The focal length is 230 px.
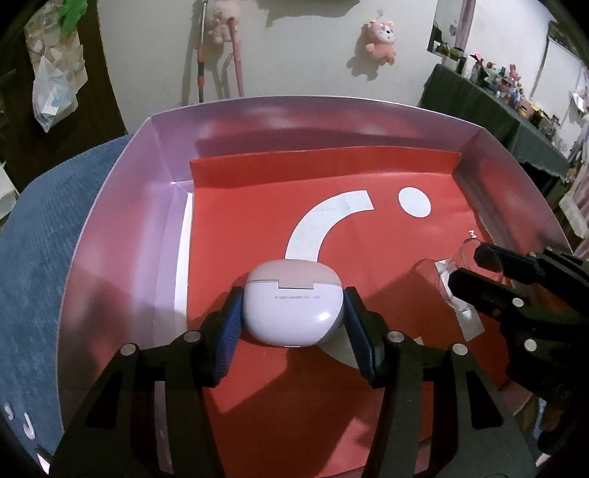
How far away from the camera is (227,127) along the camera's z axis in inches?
5.77

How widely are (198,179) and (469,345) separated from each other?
9.32 inches

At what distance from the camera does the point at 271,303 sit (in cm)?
10.2

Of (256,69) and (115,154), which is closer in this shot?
(115,154)

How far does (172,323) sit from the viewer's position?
0.375 ft

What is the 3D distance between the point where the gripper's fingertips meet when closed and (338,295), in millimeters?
32

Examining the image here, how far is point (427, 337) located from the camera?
0.11 m

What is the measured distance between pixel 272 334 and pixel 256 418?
0.167 feet

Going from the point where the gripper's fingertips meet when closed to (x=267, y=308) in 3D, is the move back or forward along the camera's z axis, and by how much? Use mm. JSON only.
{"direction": "back", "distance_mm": 30}

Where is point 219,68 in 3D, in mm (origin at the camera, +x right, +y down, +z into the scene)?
(-363, -835, 875)

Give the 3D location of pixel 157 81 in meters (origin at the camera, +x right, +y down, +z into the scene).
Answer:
(-0.720, -0.817, 0.846)

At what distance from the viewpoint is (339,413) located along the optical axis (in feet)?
0.29

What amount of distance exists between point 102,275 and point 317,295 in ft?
0.35

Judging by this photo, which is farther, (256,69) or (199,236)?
(256,69)

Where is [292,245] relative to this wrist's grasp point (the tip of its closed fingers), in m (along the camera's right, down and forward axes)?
(0.000, -0.028, 0.018)

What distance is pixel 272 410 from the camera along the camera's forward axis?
9.1 cm

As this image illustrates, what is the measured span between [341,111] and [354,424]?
202 millimetres

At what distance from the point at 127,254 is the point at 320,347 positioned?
0.12 meters

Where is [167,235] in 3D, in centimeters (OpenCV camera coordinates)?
(-9.0, 0.1, 14.8)

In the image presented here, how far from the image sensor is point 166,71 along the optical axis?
2.663 feet

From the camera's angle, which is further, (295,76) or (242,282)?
(295,76)

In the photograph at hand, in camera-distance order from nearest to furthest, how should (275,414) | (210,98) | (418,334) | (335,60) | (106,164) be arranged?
(275,414)
(418,334)
(106,164)
(335,60)
(210,98)

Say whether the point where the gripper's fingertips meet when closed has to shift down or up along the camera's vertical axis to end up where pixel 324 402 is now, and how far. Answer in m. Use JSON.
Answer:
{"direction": "down", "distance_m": 0.053}

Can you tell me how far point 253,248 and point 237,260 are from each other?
14 mm

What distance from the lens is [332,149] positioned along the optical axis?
0.542ft

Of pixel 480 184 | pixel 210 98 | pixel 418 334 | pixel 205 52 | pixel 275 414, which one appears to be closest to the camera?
pixel 275 414

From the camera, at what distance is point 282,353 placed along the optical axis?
11.0 cm
